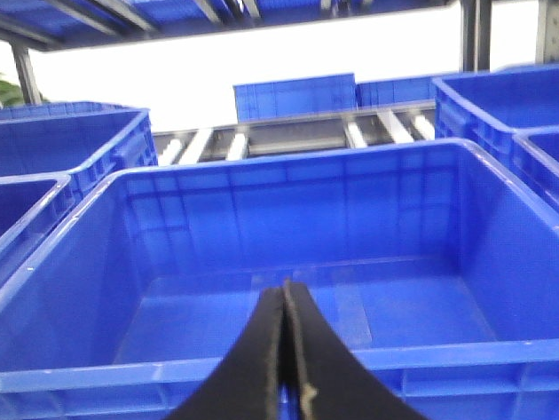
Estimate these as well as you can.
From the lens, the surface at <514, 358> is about 23.1 cm away.
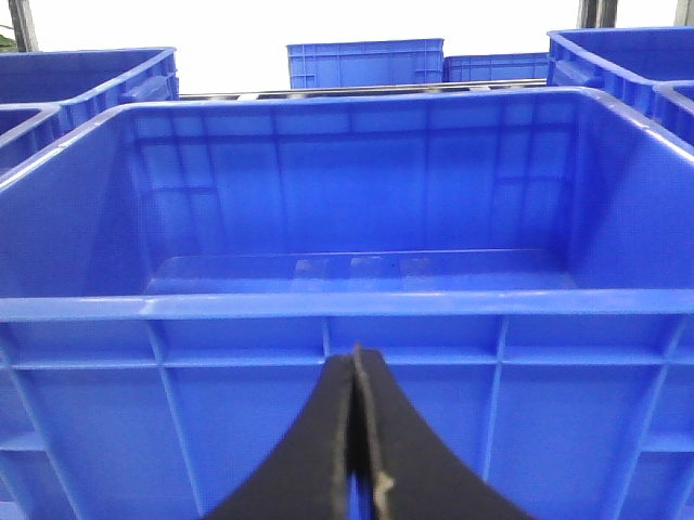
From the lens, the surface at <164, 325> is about 21.1 cm away.
